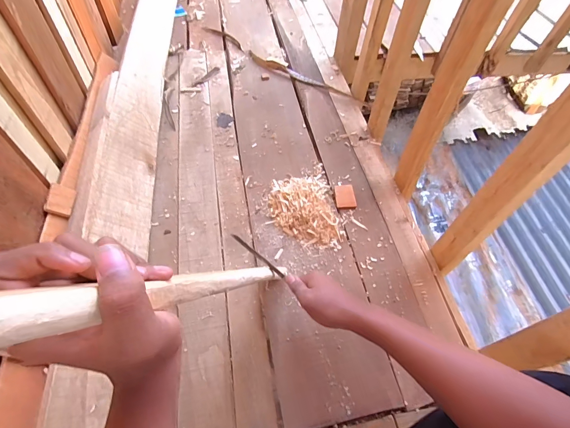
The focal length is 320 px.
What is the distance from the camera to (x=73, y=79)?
0.748 meters

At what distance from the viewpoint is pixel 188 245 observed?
660mm

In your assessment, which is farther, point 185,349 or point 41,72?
point 41,72

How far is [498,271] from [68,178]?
1311 millimetres

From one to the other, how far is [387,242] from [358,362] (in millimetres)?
251

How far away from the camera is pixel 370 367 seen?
549 millimetres

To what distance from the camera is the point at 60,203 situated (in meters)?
0.581

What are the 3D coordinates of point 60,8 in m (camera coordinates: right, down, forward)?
(-0.506, -0.461, 0.731)

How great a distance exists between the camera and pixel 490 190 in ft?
1.682

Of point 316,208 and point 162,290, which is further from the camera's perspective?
point 316,208

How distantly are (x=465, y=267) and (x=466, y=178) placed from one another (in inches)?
16.81

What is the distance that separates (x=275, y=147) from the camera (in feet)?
2.746

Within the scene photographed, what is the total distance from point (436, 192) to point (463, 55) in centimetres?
82.7

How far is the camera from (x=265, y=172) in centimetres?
78.3

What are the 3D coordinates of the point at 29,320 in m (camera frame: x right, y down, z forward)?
(-0.104, 0.043, 0.132)

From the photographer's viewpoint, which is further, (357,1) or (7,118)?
(357,1)

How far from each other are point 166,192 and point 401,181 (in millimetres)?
542

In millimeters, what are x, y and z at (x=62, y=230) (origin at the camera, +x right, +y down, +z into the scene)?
(-391, 28, 570)

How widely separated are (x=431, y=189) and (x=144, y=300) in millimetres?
1299

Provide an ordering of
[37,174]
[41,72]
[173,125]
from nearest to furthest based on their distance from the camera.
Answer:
1. [37,174]
2. [41,72]
3. [173,125]

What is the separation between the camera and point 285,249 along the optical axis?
0.664m

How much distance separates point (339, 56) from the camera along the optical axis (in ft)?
3.485

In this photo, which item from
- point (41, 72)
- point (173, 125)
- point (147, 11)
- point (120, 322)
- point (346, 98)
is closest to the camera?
point (120, 322)
